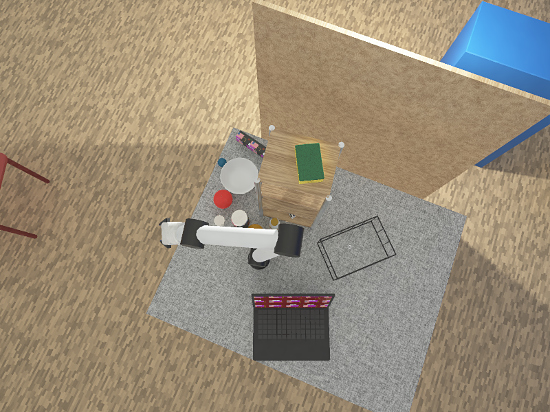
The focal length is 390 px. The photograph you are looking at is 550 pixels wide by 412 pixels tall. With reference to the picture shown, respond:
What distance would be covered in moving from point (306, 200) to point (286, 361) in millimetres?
663

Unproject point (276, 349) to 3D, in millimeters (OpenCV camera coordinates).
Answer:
(7, 563, 1515)

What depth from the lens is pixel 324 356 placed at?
1509mm

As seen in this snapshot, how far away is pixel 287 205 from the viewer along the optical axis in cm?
148.5

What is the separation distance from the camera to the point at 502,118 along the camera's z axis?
1450 mm

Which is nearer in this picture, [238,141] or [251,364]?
[238,141]

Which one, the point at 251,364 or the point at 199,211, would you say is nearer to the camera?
the point at 199,211

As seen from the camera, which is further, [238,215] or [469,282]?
[469,282]

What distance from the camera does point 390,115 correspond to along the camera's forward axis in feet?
5.654

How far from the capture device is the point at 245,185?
168.1 cm

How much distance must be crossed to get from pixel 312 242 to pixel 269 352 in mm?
473

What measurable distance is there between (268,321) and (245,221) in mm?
408

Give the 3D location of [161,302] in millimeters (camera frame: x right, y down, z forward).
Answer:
(-462, 392, 1566)

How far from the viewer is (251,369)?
235.1cm

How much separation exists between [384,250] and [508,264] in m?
1.401

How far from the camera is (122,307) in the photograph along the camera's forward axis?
7.981 ft

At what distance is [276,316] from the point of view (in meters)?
1.543
